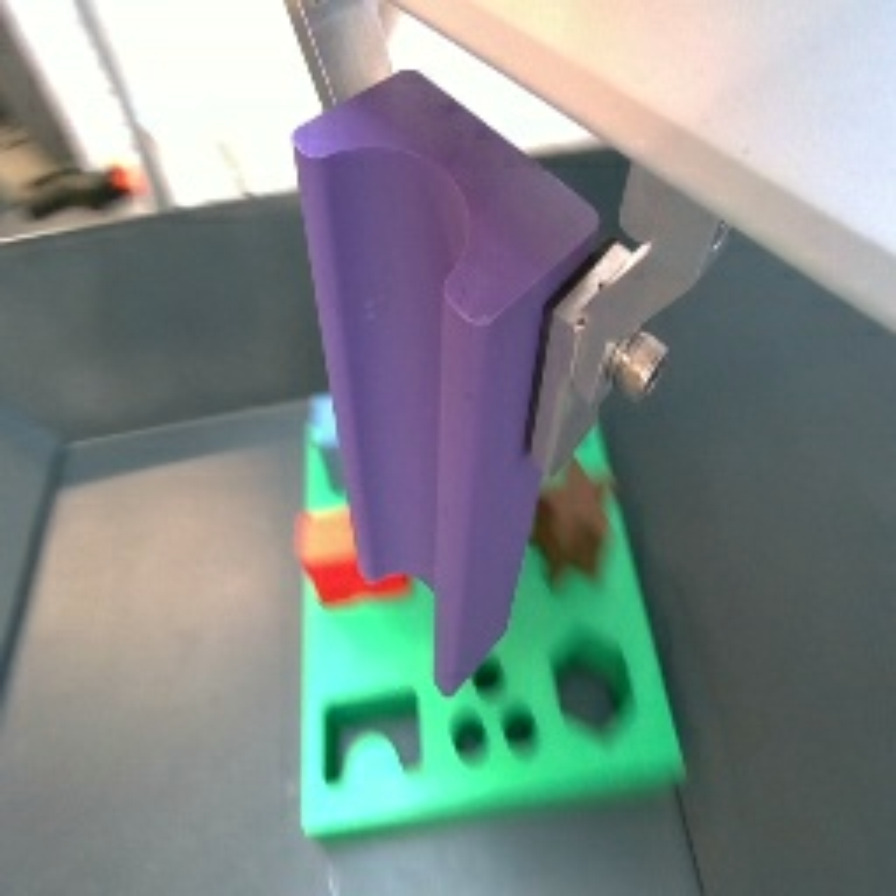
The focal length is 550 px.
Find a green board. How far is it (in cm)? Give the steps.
Location: (572, 701)
Edge pixels: (303, 728), (650, 641)
Size in pixels = sqrt((650 - 303)^2 + (728 - 641)^2) = 358 px
Physical size: about 22.7 cm
Depth = focal length * physical size / size in pixels = 550 * 22.7 / 358 = 34.9 cm
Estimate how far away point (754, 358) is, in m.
0.374
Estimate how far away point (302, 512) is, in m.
0.472
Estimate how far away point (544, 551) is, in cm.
38.2
